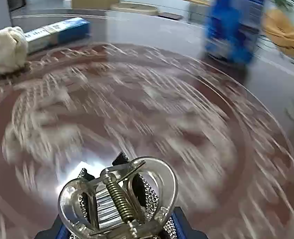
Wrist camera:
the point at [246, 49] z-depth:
26.4 cm
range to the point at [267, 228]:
11.3 cm
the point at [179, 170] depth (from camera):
14.7 cm
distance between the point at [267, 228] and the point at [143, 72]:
20.2 cm
